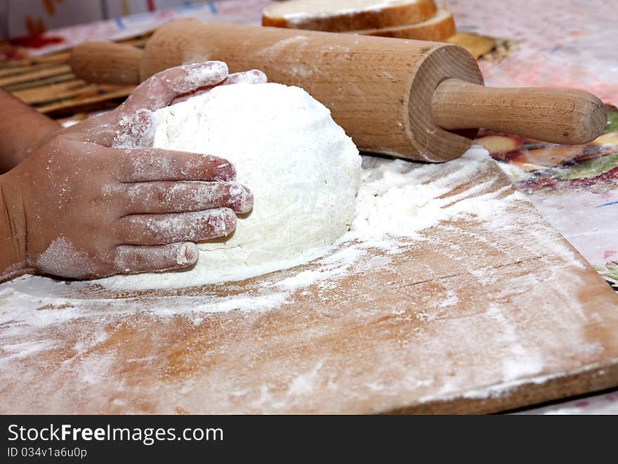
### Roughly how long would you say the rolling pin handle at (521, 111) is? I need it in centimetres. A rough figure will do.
~11 cm

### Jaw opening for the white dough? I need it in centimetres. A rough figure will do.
~12 cm

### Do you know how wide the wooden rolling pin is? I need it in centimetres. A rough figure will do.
~7 cm

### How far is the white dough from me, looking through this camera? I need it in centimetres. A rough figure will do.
~58 cm

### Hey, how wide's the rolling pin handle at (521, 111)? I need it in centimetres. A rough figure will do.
~3 cm

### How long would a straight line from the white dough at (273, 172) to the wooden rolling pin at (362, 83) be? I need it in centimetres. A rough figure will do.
~12 cm

